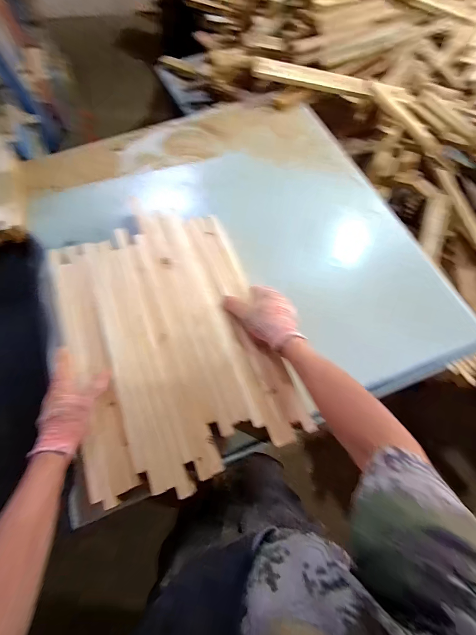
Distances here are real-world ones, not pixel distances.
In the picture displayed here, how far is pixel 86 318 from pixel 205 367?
25.8cm

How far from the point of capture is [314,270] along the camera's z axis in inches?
26.11

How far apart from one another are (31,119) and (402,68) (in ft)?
4.048

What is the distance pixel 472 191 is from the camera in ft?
3.437

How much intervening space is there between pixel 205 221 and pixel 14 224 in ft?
1.629

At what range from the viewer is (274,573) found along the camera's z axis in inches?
10.09

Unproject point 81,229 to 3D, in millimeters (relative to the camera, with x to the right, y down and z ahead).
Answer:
(-390, -220, 709)

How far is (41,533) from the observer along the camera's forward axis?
375mm

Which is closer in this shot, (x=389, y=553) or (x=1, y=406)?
(x=389, y=553)

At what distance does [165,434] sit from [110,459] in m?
0.094

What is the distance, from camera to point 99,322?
0.557 metres

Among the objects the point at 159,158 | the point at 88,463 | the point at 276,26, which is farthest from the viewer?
the point at 276,26

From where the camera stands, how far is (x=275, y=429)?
47.3 centimetres

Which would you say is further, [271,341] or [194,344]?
[194,344]

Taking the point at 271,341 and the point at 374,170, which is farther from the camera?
the point at 374,170

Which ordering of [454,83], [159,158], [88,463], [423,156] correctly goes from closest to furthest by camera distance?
[88,463]
[159,158]
[423,156]
[454,83]

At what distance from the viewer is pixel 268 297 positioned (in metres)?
0.537

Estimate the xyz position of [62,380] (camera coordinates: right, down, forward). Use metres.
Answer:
(-0.300, 0.107, 0.486)

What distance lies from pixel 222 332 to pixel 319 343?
24.1 centimetres

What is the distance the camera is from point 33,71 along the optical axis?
842mm

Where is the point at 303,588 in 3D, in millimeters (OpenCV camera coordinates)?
(54, 225, 238)

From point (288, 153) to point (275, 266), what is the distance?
1.318 ft

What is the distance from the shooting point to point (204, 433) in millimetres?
474
